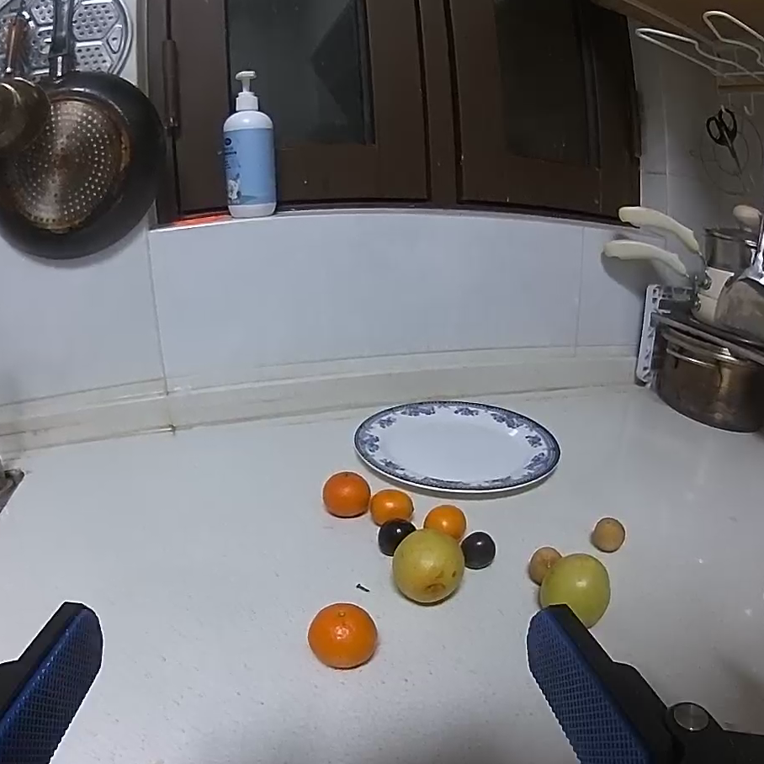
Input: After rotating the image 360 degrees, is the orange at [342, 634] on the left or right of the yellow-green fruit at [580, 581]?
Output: left
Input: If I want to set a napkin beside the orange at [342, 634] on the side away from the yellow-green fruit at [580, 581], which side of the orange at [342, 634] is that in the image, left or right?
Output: left
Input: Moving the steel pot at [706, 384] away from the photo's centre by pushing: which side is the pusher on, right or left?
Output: left
